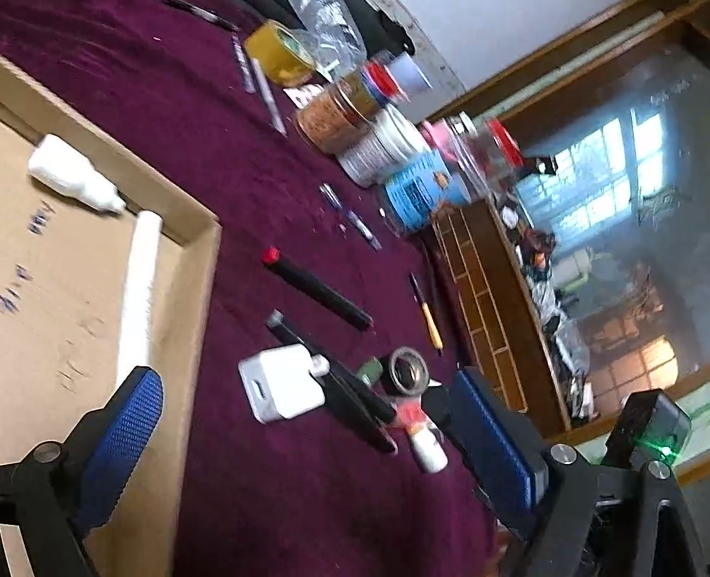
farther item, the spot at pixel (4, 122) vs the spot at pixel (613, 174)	spot at pixel (613, 174)
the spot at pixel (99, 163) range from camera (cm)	18.5
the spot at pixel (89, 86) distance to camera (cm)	21.7
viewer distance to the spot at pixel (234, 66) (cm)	41.1
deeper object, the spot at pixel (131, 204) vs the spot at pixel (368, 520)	spot at pixel (368, 520)
